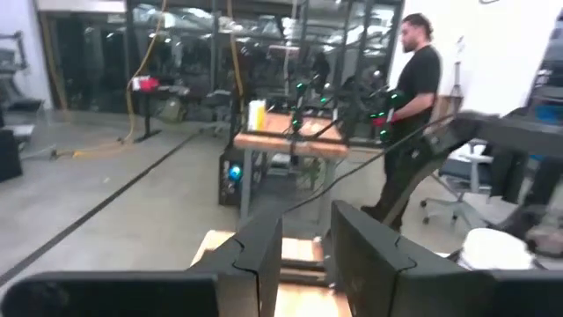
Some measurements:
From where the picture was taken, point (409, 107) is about 180 centimeters away.
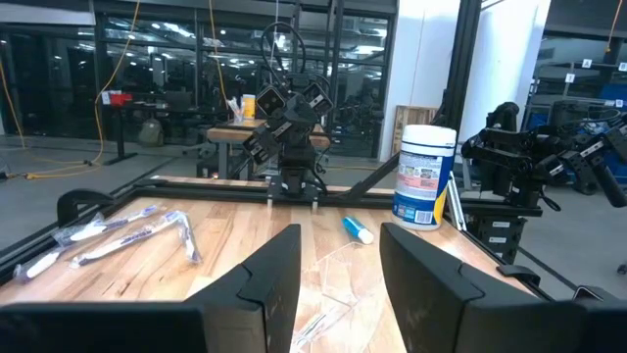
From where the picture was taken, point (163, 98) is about 426 centimeters away.
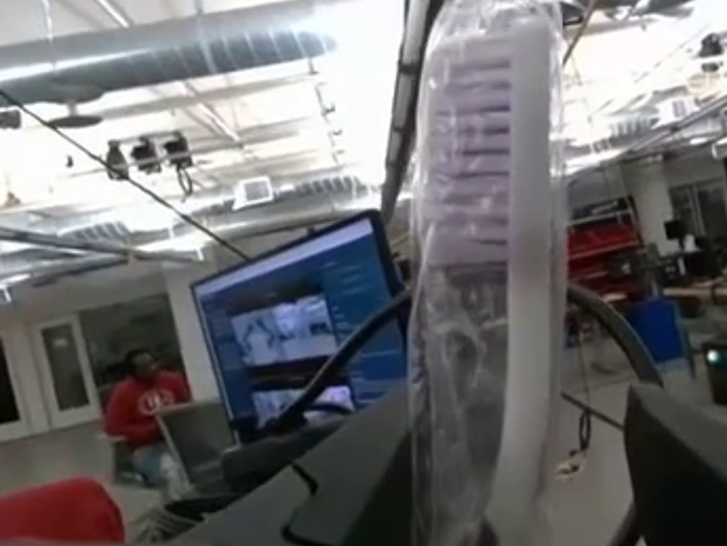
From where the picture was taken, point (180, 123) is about 542 centimeters away.
